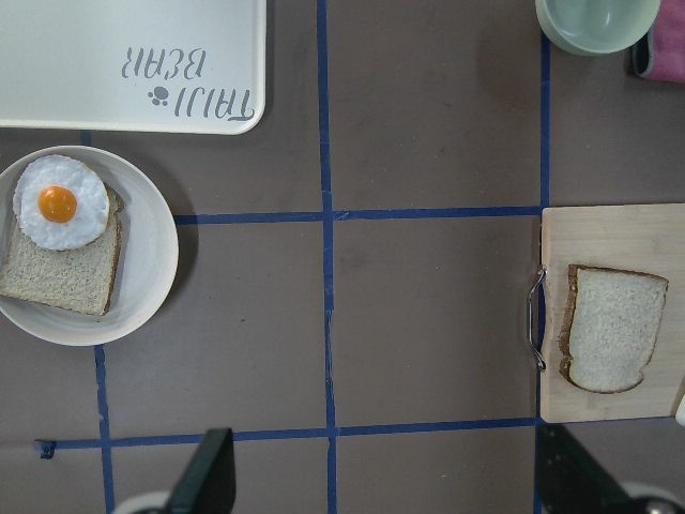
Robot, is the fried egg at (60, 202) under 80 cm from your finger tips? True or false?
true
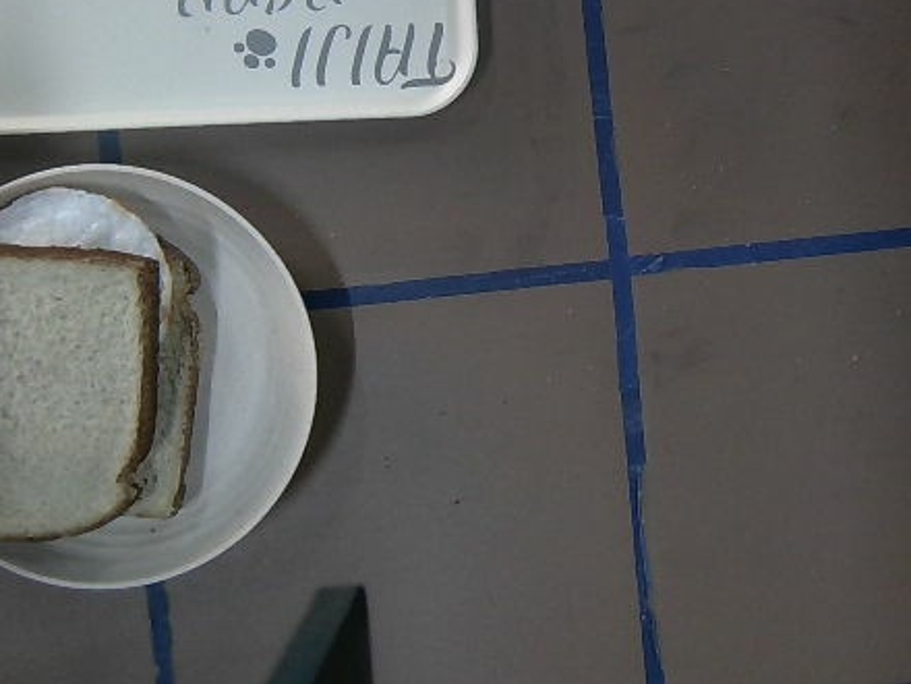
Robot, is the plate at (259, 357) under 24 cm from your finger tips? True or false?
false
